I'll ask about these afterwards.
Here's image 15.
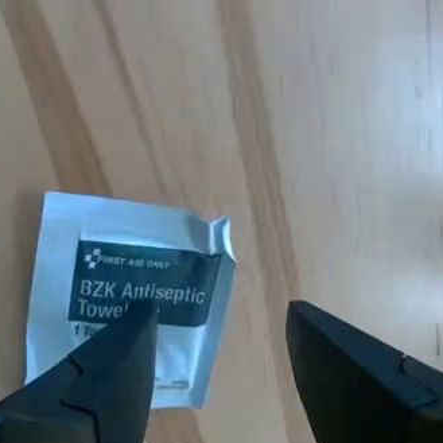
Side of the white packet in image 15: left.
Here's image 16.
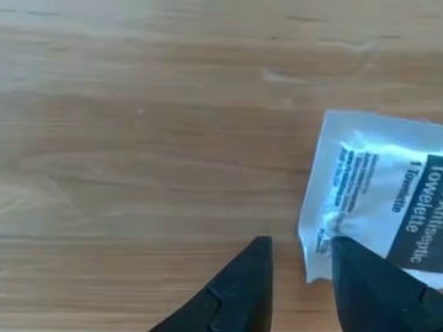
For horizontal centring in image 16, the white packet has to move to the left.
